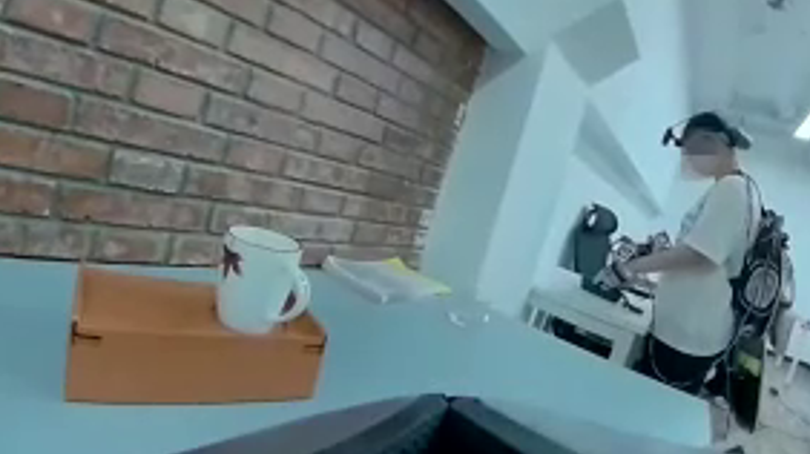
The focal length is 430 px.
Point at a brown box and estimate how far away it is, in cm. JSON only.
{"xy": [191, 340], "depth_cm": 33.6}
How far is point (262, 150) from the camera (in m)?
0.72
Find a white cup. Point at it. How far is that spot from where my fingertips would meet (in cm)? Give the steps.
Where the fingertips would meet: at (461, 391), depth ≈ 11.0 cm
White cup: at (259, 277), depth ≈ 37.7 cm
Forward = object depth − fingertip depth = 37.7 − 11.0 = 26.7 cm
Right of the fingertips ≈ -16.4 cm
Down from the fingertips ≈ 2.5 cm
Straight-line distance = √(forward² + right² + down²) = √(26.7² + (-16.4)² + 2.5²) = 31.4 cm
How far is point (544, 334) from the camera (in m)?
0.91
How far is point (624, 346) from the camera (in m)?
1.27
